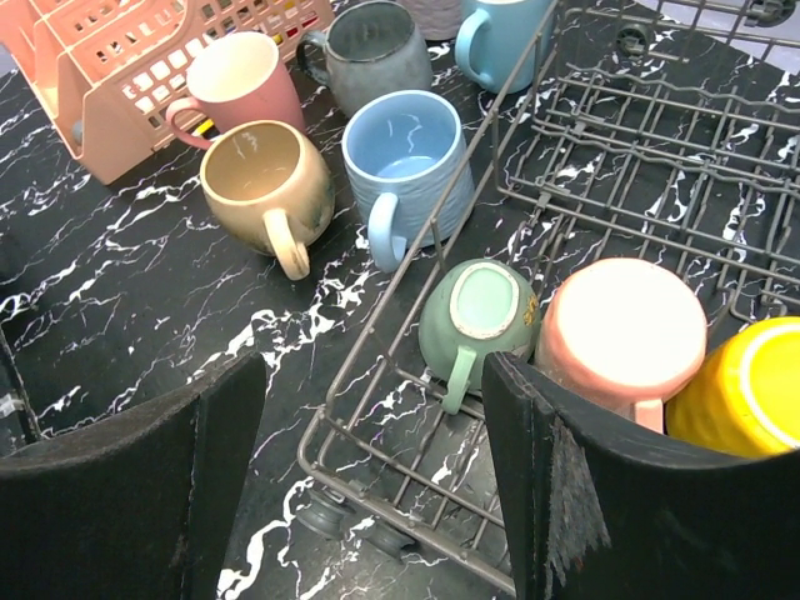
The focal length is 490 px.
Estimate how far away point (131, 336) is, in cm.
43.6
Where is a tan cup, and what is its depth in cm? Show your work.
Position in the image: (265, 178)
Edge pixels: (214, 144), (325, 228)
Size in pixels = √((325 − 214)² + (228 − 144)²) = 139 px
True size ≈ 11.0 cm
Distance from the camera = focal length × true size ÷ size in pixels = 490 × 11.0 ÷ 139 = 38.8 cm
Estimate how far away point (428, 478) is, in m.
0.34
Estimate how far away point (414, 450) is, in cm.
35.1
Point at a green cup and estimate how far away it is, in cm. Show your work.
Position in the image: (481, 309)
Edge pixels: (426, 362), (528, 283)
Size in pixels = √((528 − 426)² + (362 − 283)²) = 129 px
True size ≈ 8.8 cm
Distance from the camera = focal length × true size ÷ size in pixels = 490 × 8.8 ÷ 129 = 33.4 cm
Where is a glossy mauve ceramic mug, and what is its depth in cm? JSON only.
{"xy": [240, 84], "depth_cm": 40.3}
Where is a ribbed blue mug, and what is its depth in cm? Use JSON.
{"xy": [404, 146], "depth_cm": 42.0}
